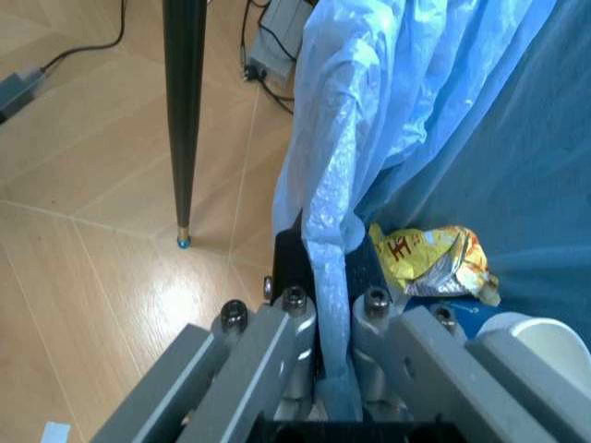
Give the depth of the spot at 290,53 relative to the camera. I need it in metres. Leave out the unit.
0.949
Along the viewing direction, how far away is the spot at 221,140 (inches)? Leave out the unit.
34.7
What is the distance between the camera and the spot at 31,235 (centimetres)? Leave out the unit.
71.5
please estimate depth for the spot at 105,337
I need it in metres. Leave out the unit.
0.694
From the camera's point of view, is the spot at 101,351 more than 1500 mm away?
Nope
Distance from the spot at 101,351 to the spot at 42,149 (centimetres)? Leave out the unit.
42.6
